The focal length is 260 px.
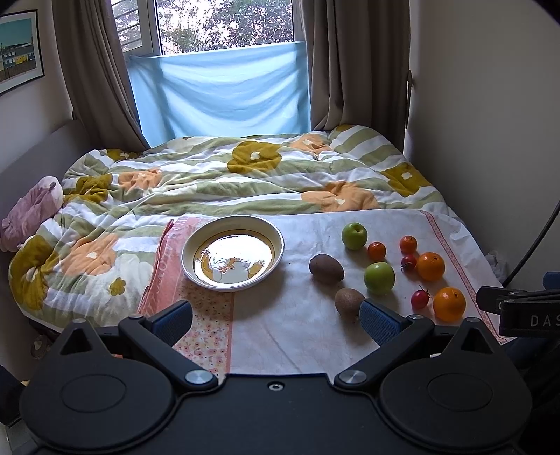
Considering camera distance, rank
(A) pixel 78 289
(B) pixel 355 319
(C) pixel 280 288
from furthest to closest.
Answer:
1. (A) pixel 78 289
2. (C) pixel 280 288
3. (B) pixel 355 319

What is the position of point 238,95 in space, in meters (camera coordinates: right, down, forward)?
(-0.240, -0.957, 1.485)

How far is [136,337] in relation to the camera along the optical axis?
7.9 centimetres

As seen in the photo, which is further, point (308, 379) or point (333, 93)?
point (333, 93)

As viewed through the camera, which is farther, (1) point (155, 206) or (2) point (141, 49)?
(2) point (141, 49)

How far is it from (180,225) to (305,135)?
3.416 feet

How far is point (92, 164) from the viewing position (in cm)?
115.4

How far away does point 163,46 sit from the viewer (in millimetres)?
1214

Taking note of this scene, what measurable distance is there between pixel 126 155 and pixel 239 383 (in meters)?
1.756

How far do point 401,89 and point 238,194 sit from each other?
1.193m

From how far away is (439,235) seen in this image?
528 millimetres

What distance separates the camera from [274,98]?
151.5 cm

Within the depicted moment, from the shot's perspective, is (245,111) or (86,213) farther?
(245,111)

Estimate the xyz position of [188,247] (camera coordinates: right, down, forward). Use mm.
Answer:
(-176, 10, 508)

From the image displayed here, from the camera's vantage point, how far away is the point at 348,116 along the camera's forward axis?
1294mm

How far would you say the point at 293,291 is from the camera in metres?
0.450

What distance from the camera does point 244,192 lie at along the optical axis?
102.7cm

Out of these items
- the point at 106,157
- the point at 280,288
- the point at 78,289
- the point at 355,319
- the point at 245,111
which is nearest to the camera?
the point at 355,319

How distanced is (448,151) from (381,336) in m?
1.343

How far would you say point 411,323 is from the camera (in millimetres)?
93

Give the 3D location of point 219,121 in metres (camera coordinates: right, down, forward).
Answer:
(-0.377, -0.813, 1.586)

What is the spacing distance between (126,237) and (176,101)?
1084mm

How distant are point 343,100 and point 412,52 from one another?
60.5cm
